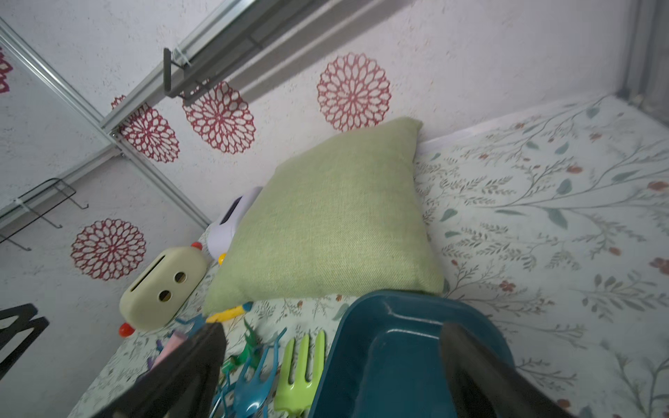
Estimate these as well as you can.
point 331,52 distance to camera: 49.9cm.
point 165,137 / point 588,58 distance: 104.0cm.
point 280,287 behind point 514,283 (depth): 8.3cm.
